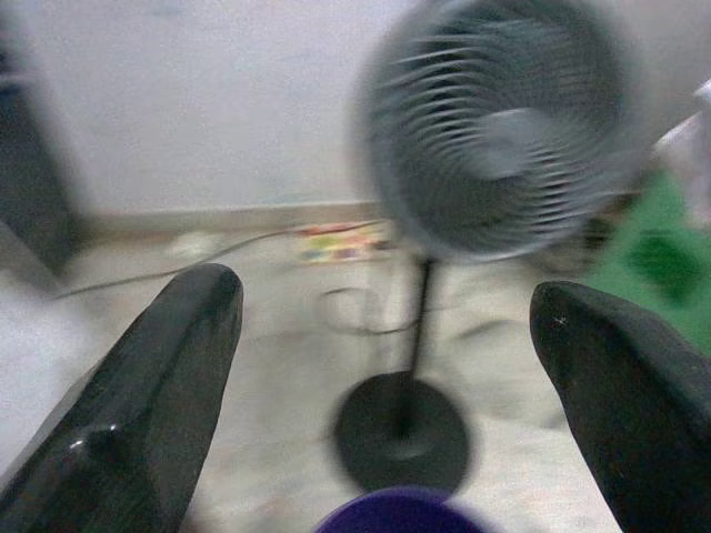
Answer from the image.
pixel (x=473, y=118)–pixel (x=551, y=189) distance (centimetres) = 11.0
pixel (x=632, y=508) range from camera (centimetres) = 6.9
est. distance pixel (x=458, y=124) to pixel (x=667, y=476) (centimetres) = 36.8
pixel (x=217, y=275) distance to camera (centimetres) = 8.9
depth to pixel (x=473, y=118) (centimetres) = 39.3
est. distance pixel (x=436, y=120) to pixel (x=217, y=275) (centimetres) = 34.1
depth to pixel (x=436, y=120) (centimetres) = 39.2
pixel (x=458, y=124) depth estimate (centimetres) = 39.4
